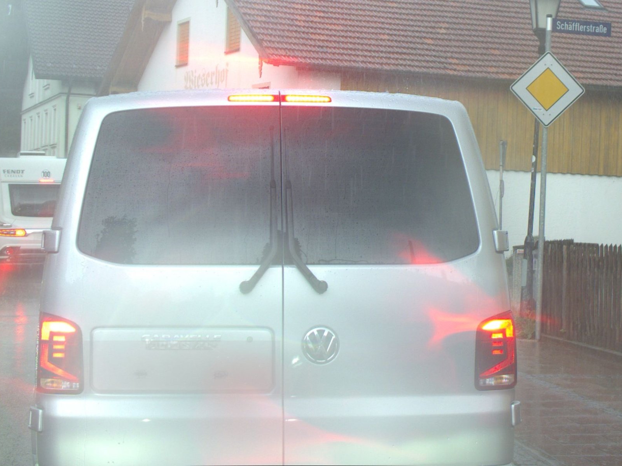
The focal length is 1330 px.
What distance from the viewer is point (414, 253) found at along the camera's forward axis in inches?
187

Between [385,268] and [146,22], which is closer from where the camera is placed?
[385,268]

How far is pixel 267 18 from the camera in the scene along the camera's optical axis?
3174 centimetres

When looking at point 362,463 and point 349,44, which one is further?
point 349,44

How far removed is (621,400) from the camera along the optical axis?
9.98m

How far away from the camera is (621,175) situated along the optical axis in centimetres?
3364

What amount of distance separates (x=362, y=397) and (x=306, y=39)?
88.1 ft

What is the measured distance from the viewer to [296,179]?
4726 mm

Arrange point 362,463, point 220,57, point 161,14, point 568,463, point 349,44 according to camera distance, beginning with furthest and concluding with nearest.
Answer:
point 161,14
point 220,57
point 349,44
point 568,463
point 362,463

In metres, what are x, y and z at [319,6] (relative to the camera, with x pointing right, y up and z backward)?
(0.21, 5.58, -33.02)

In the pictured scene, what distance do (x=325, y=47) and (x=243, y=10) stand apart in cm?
476

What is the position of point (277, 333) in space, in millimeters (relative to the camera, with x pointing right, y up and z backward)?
(-119, -352, -4700)

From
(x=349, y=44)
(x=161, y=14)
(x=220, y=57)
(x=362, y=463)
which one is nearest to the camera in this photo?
(x=362, y=463)

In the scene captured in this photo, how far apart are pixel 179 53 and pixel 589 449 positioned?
1283 inches

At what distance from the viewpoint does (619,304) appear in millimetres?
12770

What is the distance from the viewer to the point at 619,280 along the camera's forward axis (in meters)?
12.8

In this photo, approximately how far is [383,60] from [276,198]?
88.1 ft

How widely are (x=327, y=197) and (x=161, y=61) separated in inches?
1445

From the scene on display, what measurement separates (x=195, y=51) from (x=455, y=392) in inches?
1348

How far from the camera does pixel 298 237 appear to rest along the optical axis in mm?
4580

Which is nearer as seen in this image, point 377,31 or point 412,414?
point 412,414

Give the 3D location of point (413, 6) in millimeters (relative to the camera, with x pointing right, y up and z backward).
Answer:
(2634, 5781, -34259)

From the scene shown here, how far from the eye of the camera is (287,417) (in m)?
4.68
